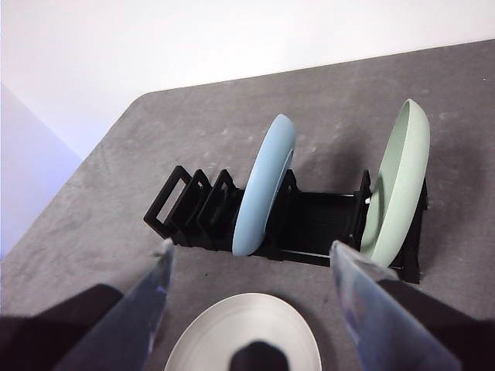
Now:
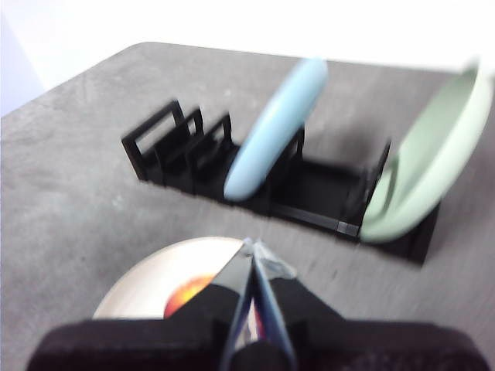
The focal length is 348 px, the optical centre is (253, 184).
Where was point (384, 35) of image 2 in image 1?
[354, 34]
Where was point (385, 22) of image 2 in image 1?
[351, 22]
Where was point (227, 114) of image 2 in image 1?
[223, 169]
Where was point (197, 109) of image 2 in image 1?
[199, 170]
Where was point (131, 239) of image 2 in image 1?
[174, 303]
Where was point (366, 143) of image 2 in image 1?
[356, 155]
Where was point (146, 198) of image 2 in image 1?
[178, 261]
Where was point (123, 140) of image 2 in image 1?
[145, 217]
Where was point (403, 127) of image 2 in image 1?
[388, 130]
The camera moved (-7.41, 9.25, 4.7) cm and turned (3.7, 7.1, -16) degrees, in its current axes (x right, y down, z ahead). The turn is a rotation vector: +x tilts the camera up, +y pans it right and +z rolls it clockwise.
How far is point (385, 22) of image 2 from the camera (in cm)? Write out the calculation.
Same point in image 1: (351, 22)
Lens distortion: small
Corrected for the turn = (351, 22) rotated by (-3.7, -7.1, 16) degrees = (340, 78)
Parallax in y = 78 - 22 = 56 px
Pixels from centre = 78 - 184 = -106 px
Depth = (focal length * move down - pixels from centre * move ahead) / parallax = (348 * 9.25 - (-106) * 4.7) / 56 = (3219 - (-498.2)) / 56 = 3717.2 / 56 = 66.4 cm
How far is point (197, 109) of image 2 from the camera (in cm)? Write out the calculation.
Same point in image 1: (199, 170)
Lens distortion: small
Corrected for the turn = (199, 170) rotated by (-3.7, -7.1, 16) degrees = (157, 171)
Parallax in y = 171 - 109 = 62 px
Pixels from centre = 171 - 184 = -13 px
Depth = (focal length * move down - pixels from centre * move ahead) / parallax = (348 * 9.25 - (-13) * 4.7) / 62 = (3219 - (-61.1)) / 62 = 3280.1 / 62 = 52.9 cm
